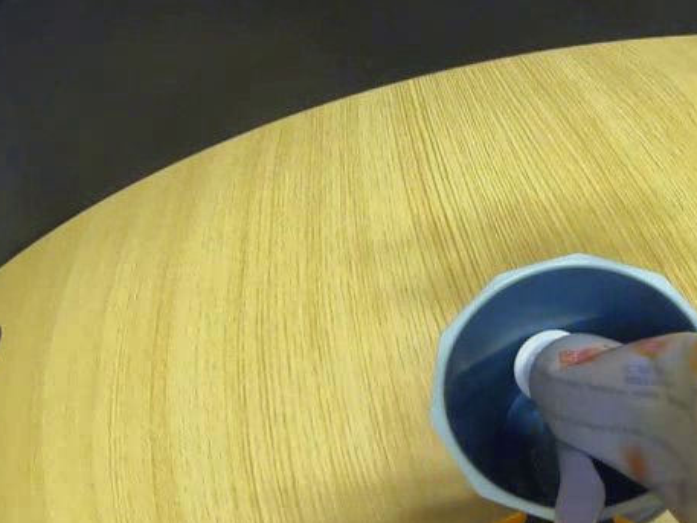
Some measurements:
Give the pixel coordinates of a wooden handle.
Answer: Wooden handle not found.
Need depth of the worktop seen at (232, 362) from the camera. Roughly is fine. Write numbers in words.
Answer: Thirty-eight centimetres.
